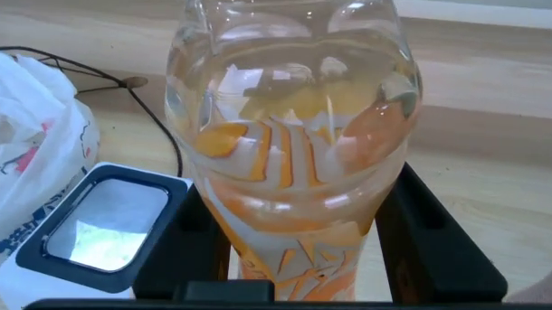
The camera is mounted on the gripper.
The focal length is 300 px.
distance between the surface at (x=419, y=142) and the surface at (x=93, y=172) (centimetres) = 39
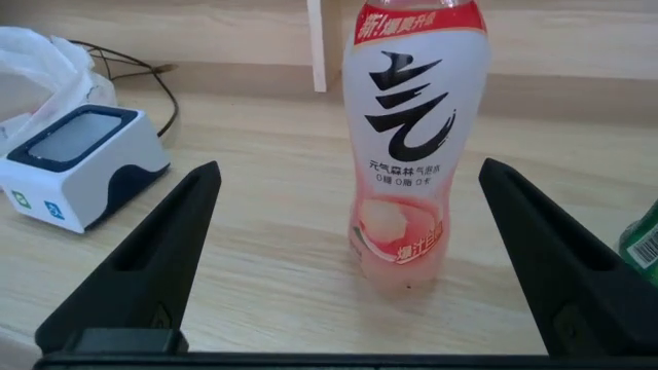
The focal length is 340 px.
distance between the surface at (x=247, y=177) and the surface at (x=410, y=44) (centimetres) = 25
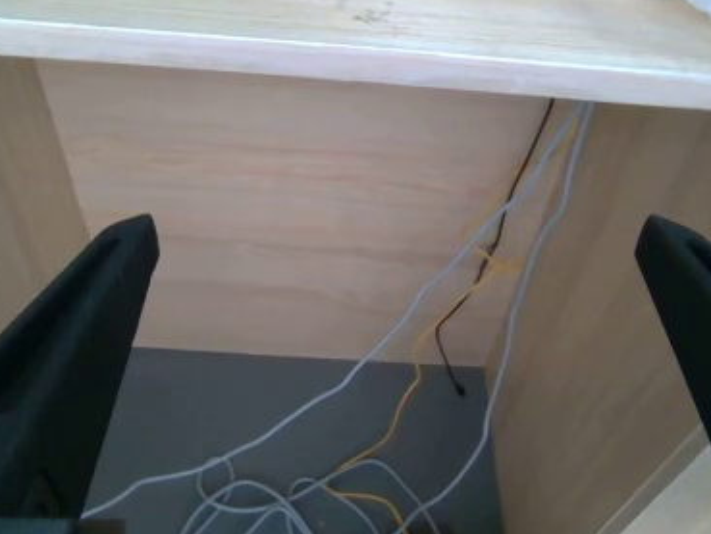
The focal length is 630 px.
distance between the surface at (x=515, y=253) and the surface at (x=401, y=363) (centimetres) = 37
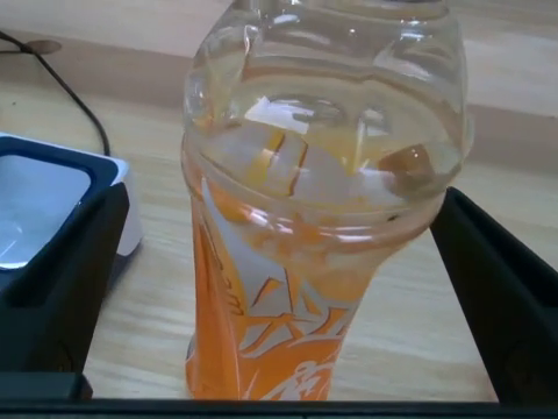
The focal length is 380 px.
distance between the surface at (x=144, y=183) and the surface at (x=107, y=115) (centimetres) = 12
